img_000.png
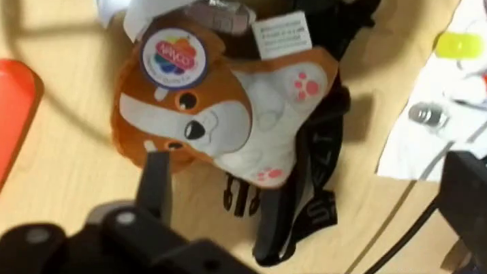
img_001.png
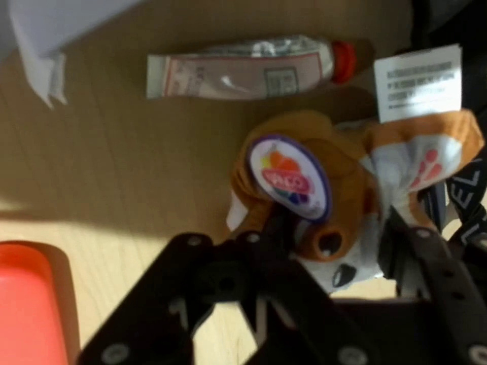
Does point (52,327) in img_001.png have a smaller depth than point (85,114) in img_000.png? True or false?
True.
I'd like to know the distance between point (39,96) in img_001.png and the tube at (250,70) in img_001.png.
7.1 centimetres.
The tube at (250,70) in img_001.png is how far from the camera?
13.2 centimetres.
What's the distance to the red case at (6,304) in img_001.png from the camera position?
14.6 centimetres.
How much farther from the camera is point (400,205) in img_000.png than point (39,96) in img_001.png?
34.9 centimetres.
